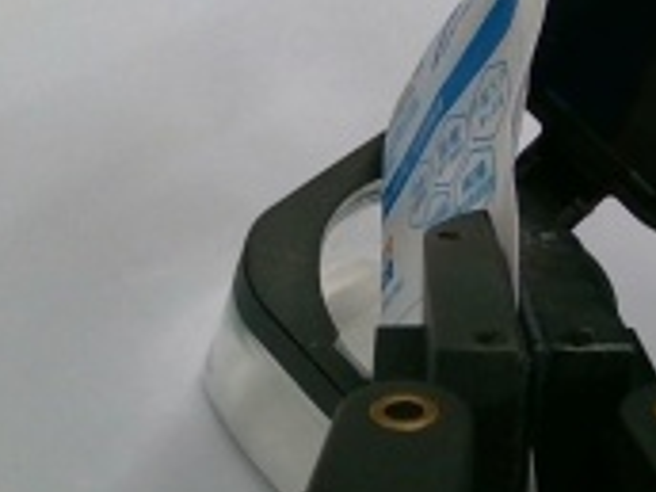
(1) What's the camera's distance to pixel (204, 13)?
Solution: Maybe 31.2 centimeters.
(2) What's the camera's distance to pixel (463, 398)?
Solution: Maybe 8.2 centimeters.
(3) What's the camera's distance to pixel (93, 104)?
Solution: Maybe 28.1 centimeters.
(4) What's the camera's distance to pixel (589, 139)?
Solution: Maybe 19.6 centimeters.
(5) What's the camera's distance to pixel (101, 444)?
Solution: Maybe 22.9 centimeters.
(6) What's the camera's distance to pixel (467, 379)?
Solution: Maybe 8.2 centimeters.
